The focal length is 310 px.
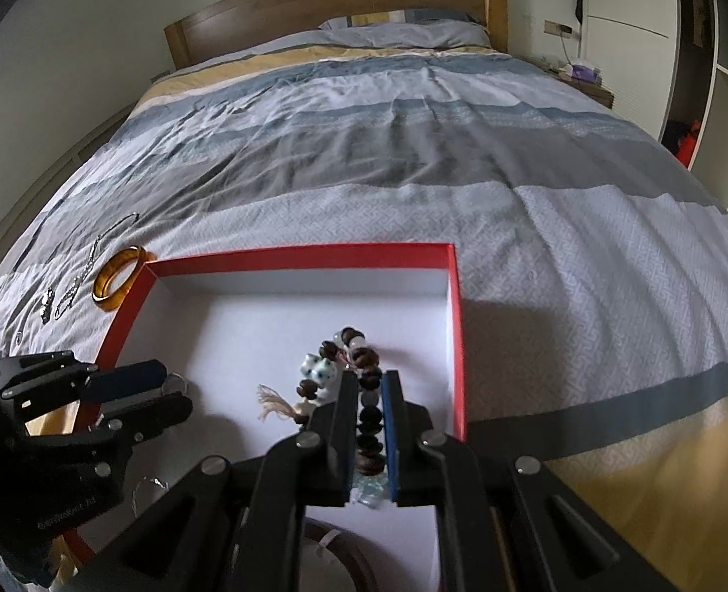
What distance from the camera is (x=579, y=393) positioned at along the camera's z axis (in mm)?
117

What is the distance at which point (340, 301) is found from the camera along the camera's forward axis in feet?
0.564

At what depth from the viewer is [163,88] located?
37.84 inches

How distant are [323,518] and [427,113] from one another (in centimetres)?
42.9

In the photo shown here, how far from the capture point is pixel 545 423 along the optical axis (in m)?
0.115

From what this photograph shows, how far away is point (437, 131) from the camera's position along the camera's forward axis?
304 mm

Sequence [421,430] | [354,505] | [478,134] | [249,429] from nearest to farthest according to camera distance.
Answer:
1. [421,430]
2. [354,505]
3. [249,429]
4. [478,134]

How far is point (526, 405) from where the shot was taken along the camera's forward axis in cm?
12.3

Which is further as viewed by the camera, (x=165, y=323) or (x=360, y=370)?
(x=165, y=323)

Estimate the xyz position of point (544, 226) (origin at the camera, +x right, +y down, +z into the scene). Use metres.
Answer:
(0.129, -0.050, 0.189)

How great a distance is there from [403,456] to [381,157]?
26.4 centimetres

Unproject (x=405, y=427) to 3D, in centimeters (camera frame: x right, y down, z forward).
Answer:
(1.2, 3.9, 8.5)

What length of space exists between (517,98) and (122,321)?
600mm

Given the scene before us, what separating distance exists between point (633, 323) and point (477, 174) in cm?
17.2

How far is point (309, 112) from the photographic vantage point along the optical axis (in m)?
0.422

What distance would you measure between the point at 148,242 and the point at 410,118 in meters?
0.339

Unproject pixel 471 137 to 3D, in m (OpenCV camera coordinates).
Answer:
(0.116, -0.172, 0.288)

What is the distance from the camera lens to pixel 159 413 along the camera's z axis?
0.400ft

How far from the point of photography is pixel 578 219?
18.9 centimetres

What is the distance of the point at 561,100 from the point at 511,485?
0.624 m

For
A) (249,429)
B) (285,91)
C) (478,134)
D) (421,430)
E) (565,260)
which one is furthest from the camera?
(285,91)

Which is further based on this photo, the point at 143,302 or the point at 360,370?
the point at 143,302

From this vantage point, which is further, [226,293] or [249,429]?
[226,293]
